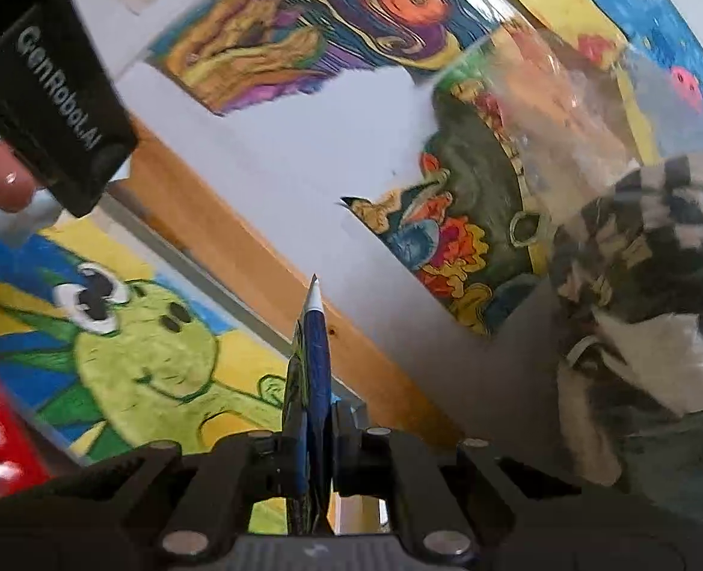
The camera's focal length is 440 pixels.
point (477, 303) range from camera ... 51.8 cm.
lens-to-point (256, 450) distance ... 9.1 cm.
depth order point (242, 219) vs point (25, 317) - farther ... Point (242, 219).
depth reading for point (512, 389) ... 53.4 cm.
point (693, 316) ↔ point (25, 317) distance ... 44.2 cm.
camera-to-point (693, 316) distance ... 24.1 cm.
distance from camera to point (628, 222) ... 28.1 cm.
